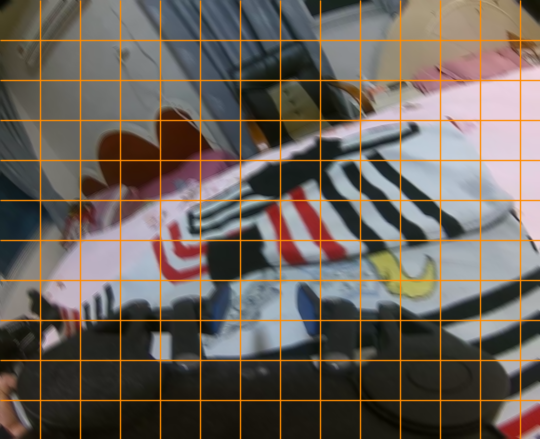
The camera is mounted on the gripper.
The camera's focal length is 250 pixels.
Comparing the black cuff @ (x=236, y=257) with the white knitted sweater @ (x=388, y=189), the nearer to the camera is the white knitted sweater.
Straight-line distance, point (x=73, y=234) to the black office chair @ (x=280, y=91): 168.8 centimeters.
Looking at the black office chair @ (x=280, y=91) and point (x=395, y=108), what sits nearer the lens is point (x=395, y=108).
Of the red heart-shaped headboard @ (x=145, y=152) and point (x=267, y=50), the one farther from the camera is the red heart-shaped headboard @ (x=145, y=152).
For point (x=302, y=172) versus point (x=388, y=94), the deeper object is point (x=388, y=94).
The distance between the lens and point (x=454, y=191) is 20.5 centimeters.
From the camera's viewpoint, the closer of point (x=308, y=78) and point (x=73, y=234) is point (x=308, y=78).
